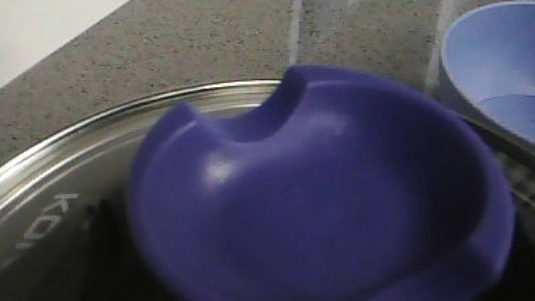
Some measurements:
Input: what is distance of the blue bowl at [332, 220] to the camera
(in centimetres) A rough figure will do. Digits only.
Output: 11
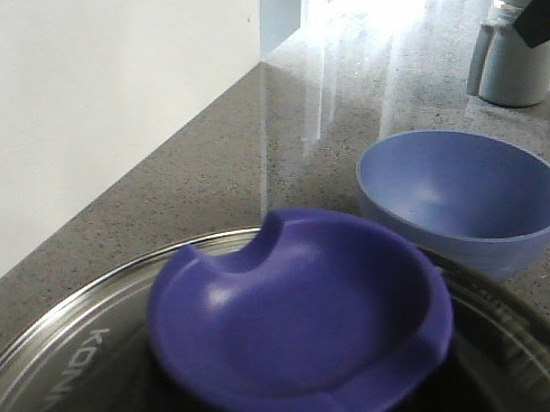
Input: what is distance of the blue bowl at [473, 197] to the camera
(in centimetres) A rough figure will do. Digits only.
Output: 46
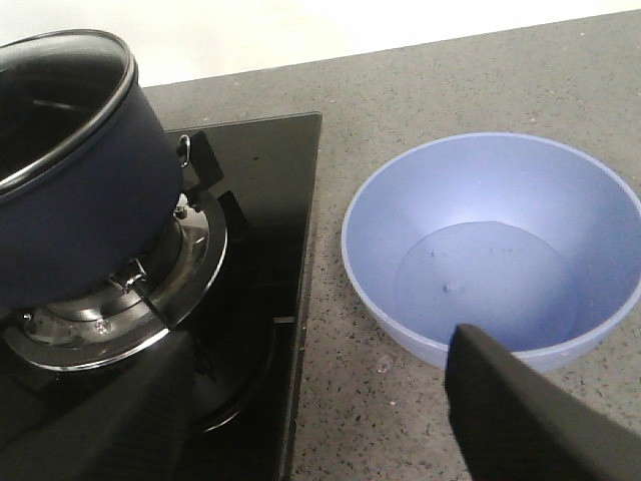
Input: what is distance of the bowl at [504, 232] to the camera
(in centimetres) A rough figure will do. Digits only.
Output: 33
